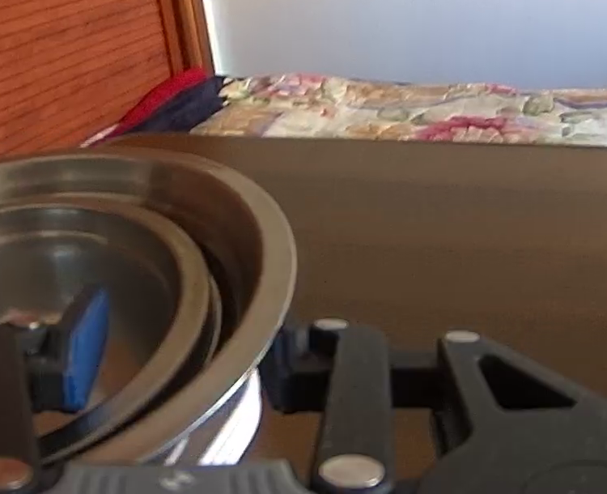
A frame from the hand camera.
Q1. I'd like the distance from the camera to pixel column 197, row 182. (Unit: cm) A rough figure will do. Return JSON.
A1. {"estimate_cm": 17}

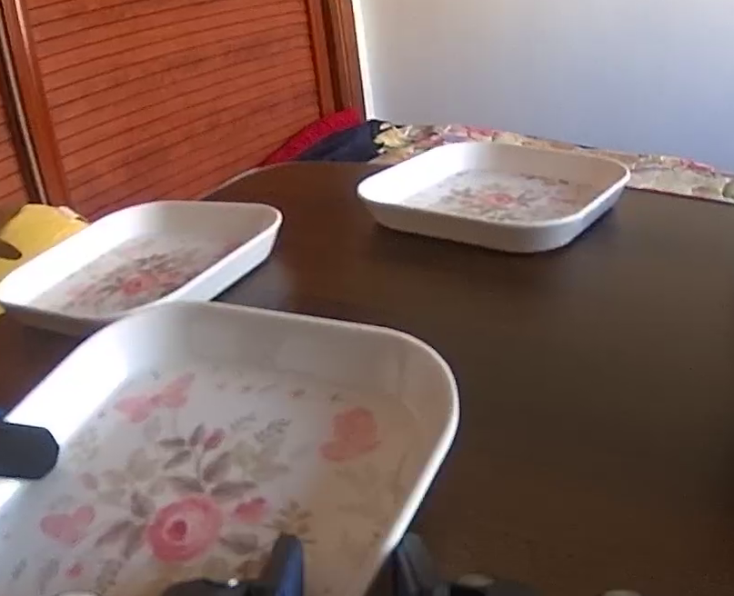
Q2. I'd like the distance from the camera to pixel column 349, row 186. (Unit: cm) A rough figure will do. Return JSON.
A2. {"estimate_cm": 50}

